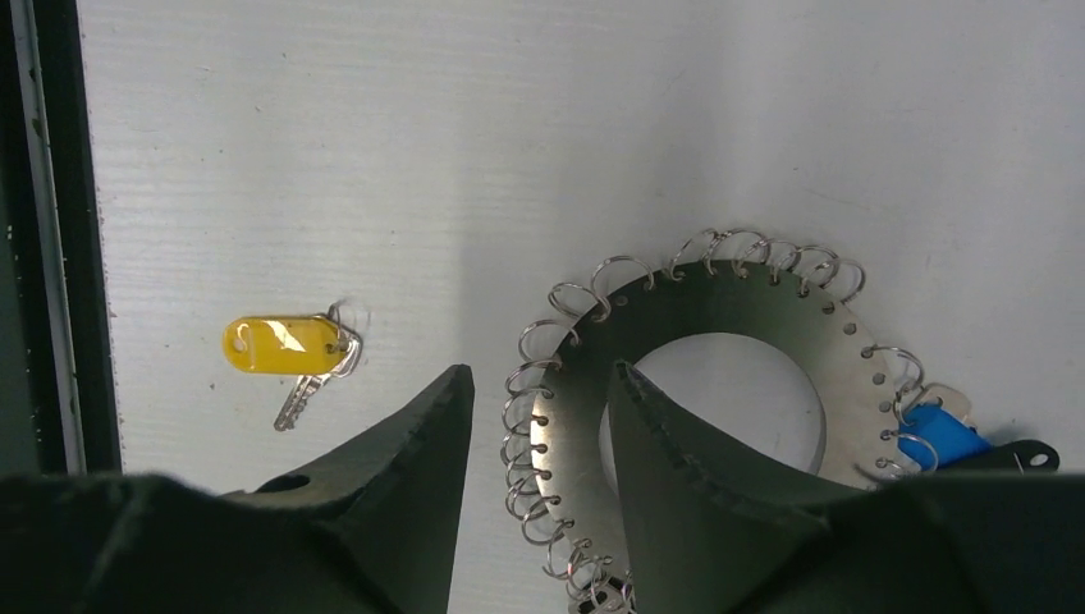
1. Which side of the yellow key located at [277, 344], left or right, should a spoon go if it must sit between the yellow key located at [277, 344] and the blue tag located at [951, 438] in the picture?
right
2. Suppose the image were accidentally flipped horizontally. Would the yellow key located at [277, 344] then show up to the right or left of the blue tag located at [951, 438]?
right
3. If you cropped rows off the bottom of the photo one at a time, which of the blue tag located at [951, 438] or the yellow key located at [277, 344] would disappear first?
the blue tag
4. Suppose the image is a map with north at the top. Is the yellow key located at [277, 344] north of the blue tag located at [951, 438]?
yes
